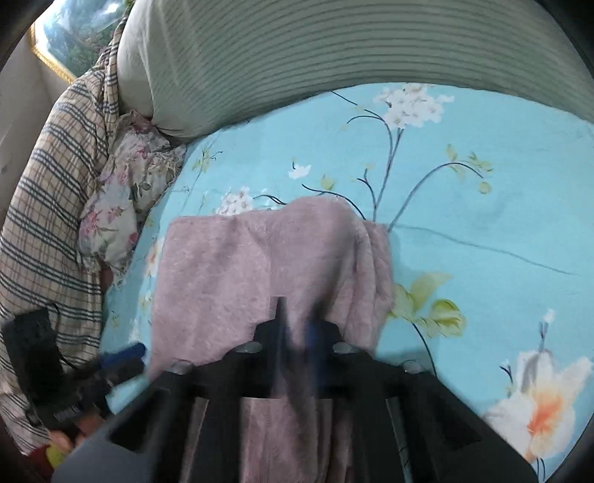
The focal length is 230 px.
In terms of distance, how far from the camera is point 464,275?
10.8 cm

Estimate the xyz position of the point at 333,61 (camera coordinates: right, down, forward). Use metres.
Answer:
(0.041, -0.204, 0.190)

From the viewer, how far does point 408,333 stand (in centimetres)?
11.6

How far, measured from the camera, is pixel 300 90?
0.803ft

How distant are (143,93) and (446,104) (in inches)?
20.30

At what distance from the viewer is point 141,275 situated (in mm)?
368

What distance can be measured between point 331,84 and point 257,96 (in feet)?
0.375

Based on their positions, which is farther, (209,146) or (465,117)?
(209,146)

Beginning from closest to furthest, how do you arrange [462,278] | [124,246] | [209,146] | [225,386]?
[225,386]
[462,278]
[209,146]
[124,246]

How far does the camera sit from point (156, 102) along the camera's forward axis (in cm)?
33.4

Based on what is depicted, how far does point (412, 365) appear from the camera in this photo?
70 millimetres

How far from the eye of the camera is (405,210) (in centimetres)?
14.7

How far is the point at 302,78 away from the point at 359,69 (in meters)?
0.073

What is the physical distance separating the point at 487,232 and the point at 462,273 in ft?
0.103

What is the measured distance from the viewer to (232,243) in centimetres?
19.4

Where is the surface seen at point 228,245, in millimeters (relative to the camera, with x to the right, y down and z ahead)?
(-59, 0, 194)

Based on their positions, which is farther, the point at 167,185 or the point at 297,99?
the point at 167,185

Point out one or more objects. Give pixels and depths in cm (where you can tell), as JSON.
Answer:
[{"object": "plaid blanket", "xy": [48, 208]}, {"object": "sheet", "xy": [483, 208], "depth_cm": 11.0}, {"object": "garment", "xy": [241, 268]}, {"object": "floral pillow", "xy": [126, 193], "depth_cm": 41.6}]
